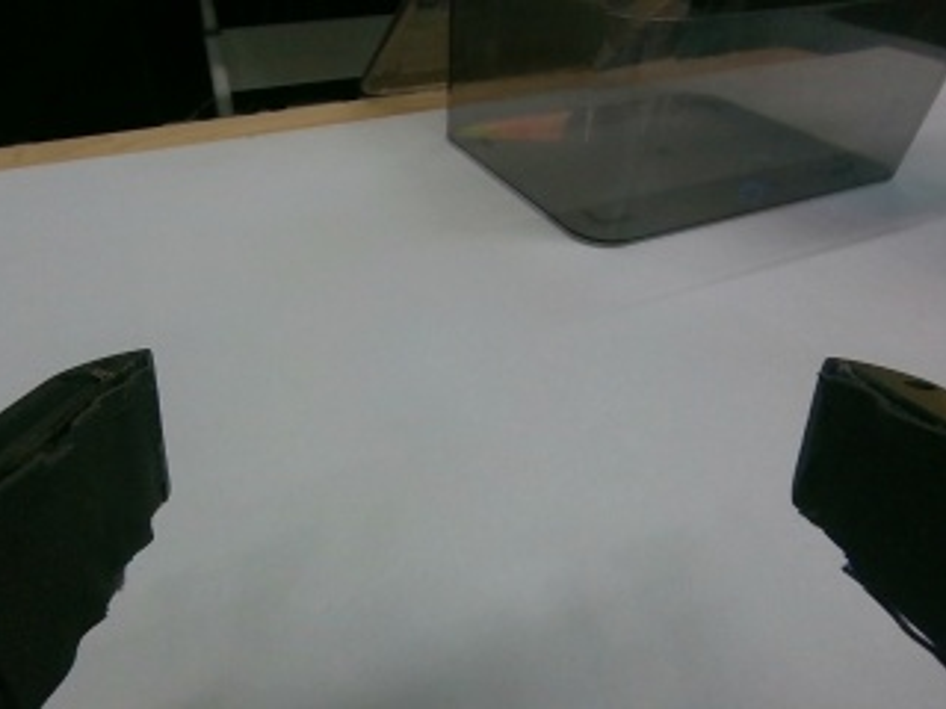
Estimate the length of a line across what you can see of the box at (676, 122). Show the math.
True span: about 25.8 cm
Endpoints: (447, 122), (920, 122)
Span in the image = 920 - 447 = 473 px
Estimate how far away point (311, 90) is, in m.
1.732
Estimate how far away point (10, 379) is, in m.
0.229
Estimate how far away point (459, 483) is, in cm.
19.5
